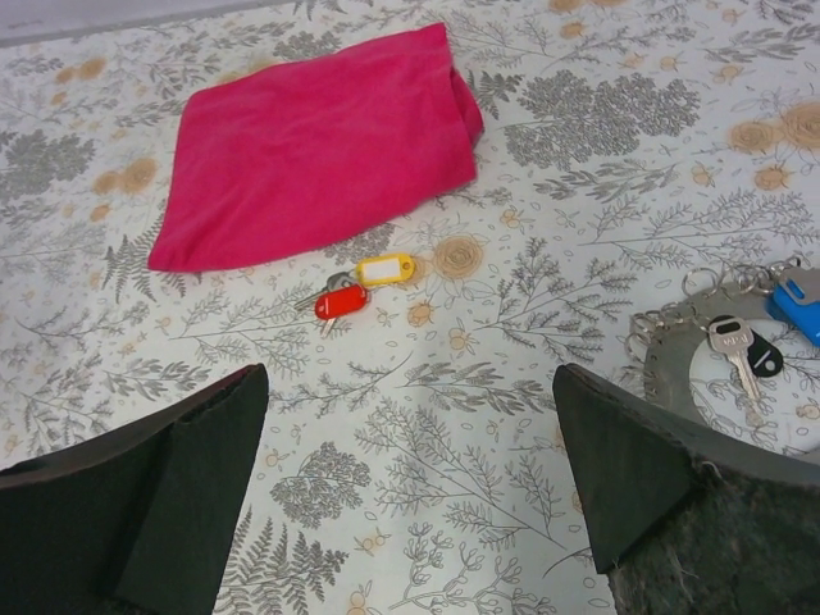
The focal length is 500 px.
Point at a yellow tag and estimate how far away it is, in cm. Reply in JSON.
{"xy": [391, 268], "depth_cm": 40.2}
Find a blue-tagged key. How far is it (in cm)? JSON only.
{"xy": [796, 295], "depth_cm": 31.1}
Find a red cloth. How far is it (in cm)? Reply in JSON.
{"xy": [303, 154], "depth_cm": 45.4}
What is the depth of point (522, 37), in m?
0.470
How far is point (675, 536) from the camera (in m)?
0.082
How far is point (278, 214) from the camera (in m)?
0.441
